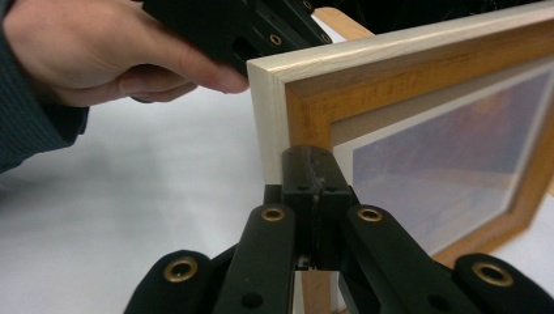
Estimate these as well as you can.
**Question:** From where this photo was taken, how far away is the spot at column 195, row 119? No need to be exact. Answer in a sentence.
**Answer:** The scene depth at the spot at column 195, row 119 is 339 millimeters.

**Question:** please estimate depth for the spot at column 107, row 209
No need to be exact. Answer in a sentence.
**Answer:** From the viewpoint of this photo, the spot at column 107, row 209 is 256 millimeters away.

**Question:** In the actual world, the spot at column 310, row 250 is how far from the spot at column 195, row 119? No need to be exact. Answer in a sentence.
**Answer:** Between the spot at column 310, row 250 and the spot at column 195, row 119, the distance is 288 millimeters.

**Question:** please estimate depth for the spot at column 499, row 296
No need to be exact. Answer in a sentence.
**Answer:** The distance from the camera to the spot at column 499, row 296 is 47 millimeters.

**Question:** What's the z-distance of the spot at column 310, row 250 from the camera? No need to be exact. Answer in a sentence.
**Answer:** Looking through the camera, the spot at column 310, row 250 is about 80 millimeters away.

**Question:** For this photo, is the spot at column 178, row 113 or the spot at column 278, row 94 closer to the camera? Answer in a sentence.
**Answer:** Of the spot at column 178, row 113 and the spot at column 278, row 94, the shallower in depth is the spot at column 278, row 94.

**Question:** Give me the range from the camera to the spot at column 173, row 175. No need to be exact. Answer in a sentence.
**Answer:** The spot at column 173, row 175 appears at a camera distance of 285 millimeters.

